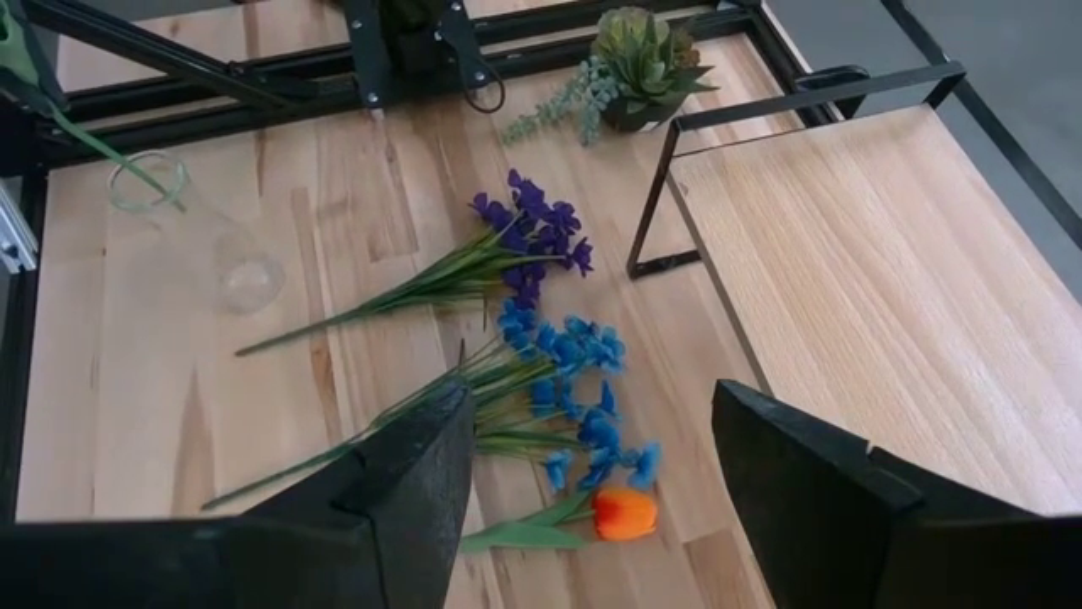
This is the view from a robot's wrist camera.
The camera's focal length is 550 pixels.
<question>Can you tell how far the orange flower at (626, 511) is from the camera? Round it.</question>
<answer>15 inches</answer>
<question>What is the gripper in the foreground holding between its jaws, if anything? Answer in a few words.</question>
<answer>Nothing, its jaws are open</answer>
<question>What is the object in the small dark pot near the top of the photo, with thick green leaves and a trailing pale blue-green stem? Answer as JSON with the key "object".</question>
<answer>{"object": "succulent plant"}</answer>
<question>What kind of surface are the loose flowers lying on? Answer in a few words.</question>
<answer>A light wooden tabletop</answer>
